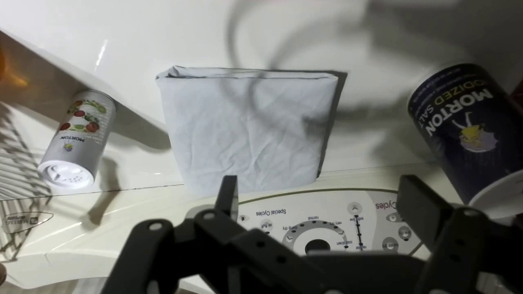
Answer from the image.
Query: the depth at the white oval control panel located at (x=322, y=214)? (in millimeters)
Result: 414 mm.
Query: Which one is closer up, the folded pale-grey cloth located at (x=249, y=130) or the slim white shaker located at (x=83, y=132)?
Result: The slim white shaker.
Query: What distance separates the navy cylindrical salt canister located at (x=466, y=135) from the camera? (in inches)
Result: 11 in.
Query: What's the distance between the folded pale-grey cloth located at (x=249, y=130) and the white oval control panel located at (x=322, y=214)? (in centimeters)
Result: 18 cm.
